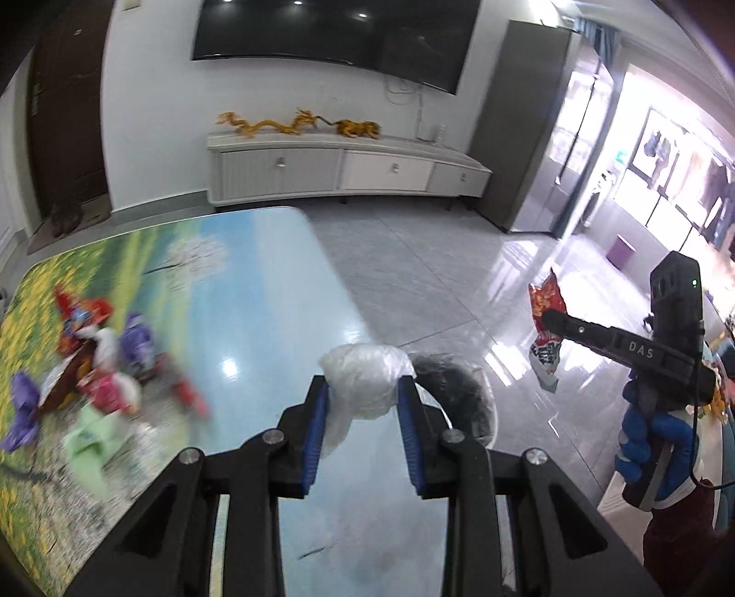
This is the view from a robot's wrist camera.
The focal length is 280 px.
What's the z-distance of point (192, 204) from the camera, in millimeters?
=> Approximately 1254 millimeters.
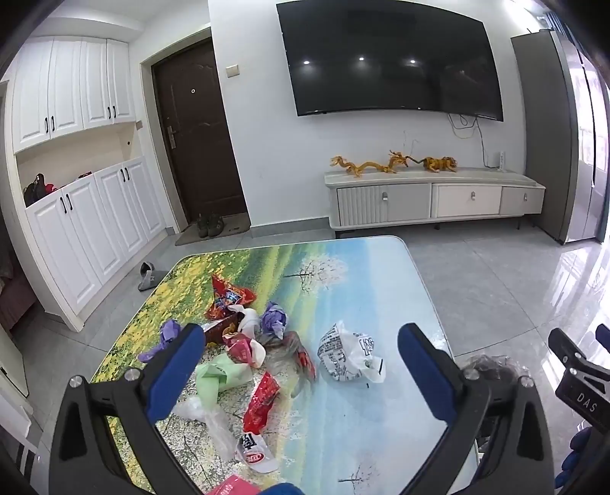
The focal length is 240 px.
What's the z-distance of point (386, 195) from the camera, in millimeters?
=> Approximately 1246 millimeters.
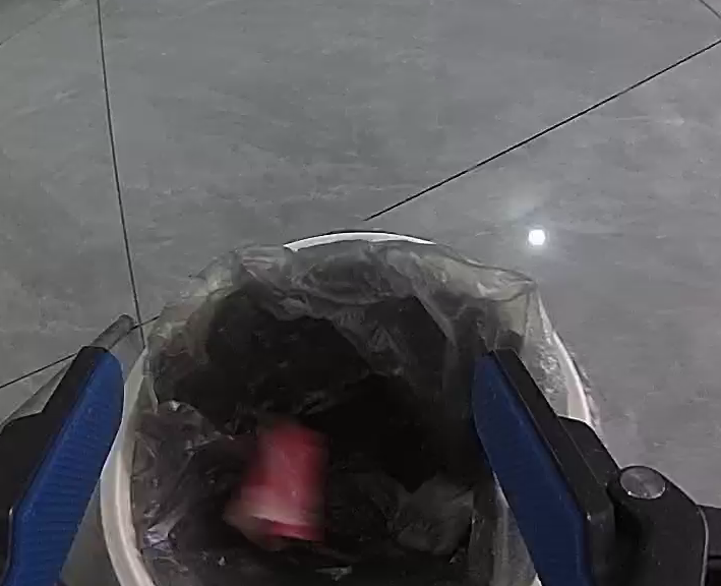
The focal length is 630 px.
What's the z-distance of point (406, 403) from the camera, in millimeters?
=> Approximately 390 millimeters.
